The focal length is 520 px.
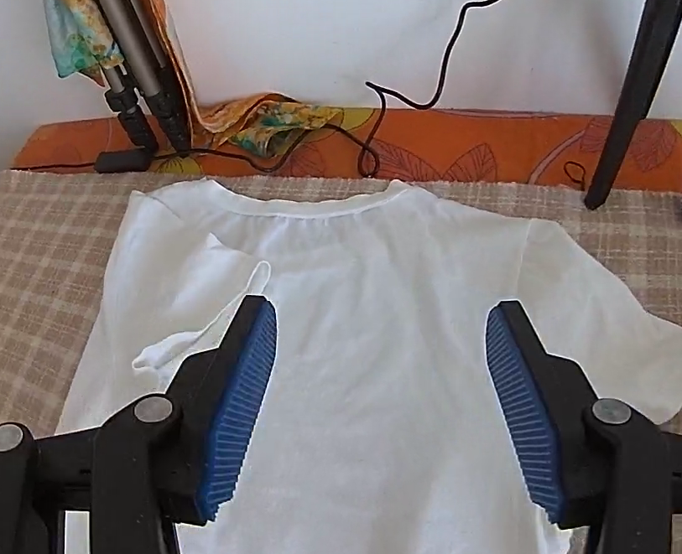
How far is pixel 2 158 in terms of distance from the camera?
0.722m

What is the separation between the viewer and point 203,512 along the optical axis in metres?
0.071

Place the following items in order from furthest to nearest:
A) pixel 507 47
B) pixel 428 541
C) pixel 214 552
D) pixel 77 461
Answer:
pixel 507 47
pixel 214 552
pixel 428 541
pixel 77 461

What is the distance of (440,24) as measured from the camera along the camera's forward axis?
33.3 cm

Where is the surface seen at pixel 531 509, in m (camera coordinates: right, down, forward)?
(0.089, 0.119, 0.226)

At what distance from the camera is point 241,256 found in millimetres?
357

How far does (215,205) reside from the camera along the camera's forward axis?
1.290ft

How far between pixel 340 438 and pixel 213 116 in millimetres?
312

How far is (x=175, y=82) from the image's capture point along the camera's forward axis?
397 mm

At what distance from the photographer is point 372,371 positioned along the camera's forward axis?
0.299 m

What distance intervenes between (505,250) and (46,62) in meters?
0.521

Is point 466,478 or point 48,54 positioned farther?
point 48,54

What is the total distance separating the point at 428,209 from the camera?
343 mm

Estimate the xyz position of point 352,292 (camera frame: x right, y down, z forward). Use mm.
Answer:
(7, 10, 332)

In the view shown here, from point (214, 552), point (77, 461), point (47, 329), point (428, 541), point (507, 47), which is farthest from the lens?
point (47, 329)

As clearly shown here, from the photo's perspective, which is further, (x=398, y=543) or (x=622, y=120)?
(x=622, y=120)

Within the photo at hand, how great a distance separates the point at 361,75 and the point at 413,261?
0.168m

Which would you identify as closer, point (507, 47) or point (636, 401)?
point (636, 401)

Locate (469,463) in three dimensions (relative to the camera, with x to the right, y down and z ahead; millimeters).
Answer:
(64, 99, 252)

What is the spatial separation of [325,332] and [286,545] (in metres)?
0.133

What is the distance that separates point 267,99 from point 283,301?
20.3 cm

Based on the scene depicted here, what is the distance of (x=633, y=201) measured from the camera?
0.309 metres

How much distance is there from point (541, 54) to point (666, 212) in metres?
0.146
